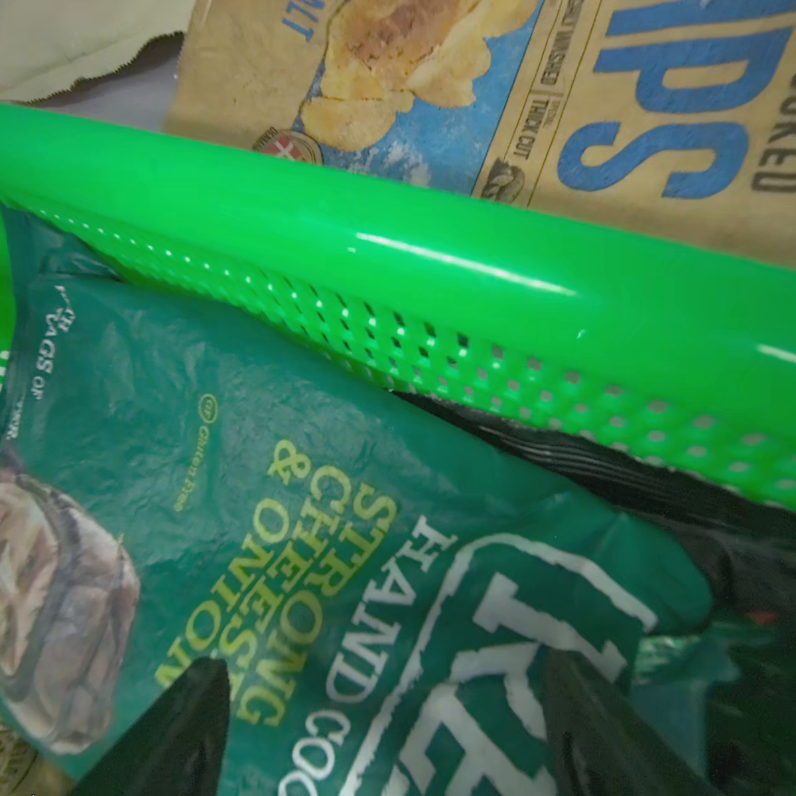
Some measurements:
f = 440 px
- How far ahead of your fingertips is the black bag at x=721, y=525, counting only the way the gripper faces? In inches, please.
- 0.8 inches
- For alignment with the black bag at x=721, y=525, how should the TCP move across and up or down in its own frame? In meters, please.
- 0.084 meters right, 0.020 meters up
